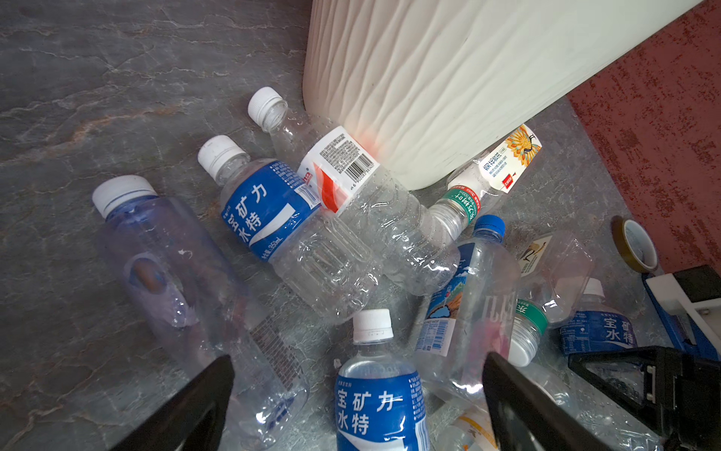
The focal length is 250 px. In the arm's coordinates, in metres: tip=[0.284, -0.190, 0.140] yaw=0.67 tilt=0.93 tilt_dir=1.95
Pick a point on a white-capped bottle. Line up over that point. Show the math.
White-capped bottle: at (378, 406)
Going straight down, the gripper lands at: (297, 355)
Error right in the picture ~ 0.044 m
Error up in the picture ~ -0.026 m
Picture right, in the arm's axes = (cos(yaw), sin(yaw)) = (cos(0.67), sin(0.67)) = (0.784, 0.621)
Picture up, in the arm's axes = (-sin(yaw), cos(yaw)) = (-0.621, 0.784)
Move = error right * picture right + error up * picture up = 0.044 * (0.784, 0.621) + (-0.026) * (-0.621, 0.784) = (0.051, 0.007) m
New position = tip + move = (0.284, -0.190) + (0.051, 0.007) = (0.335, -0.183) m
Length of the move = sqrt(0.051**2 + 0.007**2) = 0.051 m
Lined up before moving (within 0.02 m)? 0.051 >= 0.02, so no
